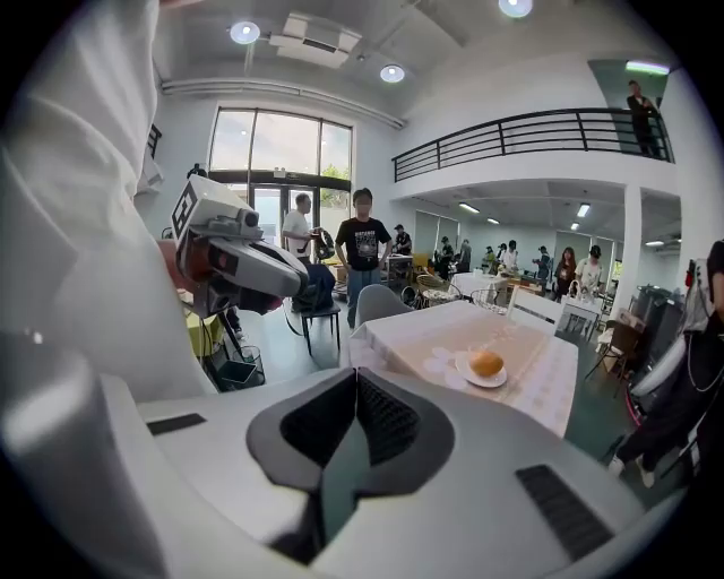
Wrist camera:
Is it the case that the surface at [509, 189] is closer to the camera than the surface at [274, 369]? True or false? false
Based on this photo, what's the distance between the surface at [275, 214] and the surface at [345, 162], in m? They're about 2.05 m apart.
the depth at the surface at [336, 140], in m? Its depth is about 3.25 m.
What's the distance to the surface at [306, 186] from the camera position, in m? Estimated at 3.25 m.
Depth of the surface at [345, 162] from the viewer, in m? The surface at [345, 162] sits about 3.51 m away.
